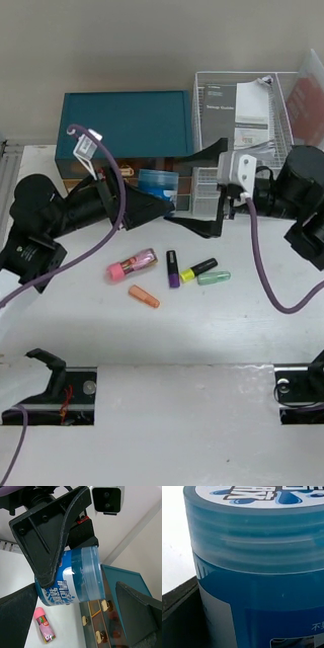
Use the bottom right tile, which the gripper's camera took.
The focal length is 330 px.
need distance the jar seen at [286, 583] to point [284, 596]
Answer in centimeters.
0.4 centimeters.
What's the depth to the jar seen at [286, 583]?
[a] 8.7 centimeters
[b] 33.1 centimeters
[c] 17.0 centimeters
a
Camera distance of point [205, 613]?
[a] 5.2 centimeters
[b] 11.3 centimeters
[c] 2.4 centimeters
b
For this photo, is point [212, 583] or point [166, 586] closer to the camera?
[a] point [166, 586]
[b] point [212, 583]
b
How far from the camera would you say point [284, 596] is?
[a] 8.9 centimeters
[b] 5.4 centimeters
a
How much distance separates the camera from point [266, 627]?
[a] 16.7 centimeters
[b] 9.6 centimeters
b
How much distance separates the camera from point [228, 623]?
[a] 7.0 centimeters
[b] 15.2 centimeters
[c] 10.3 centimeters
[d] 22.5 centimeters
c
Quick sanity check: point [222, 578] more than 20 centimeters out from the camera?
[a] No
[b] Yes
a
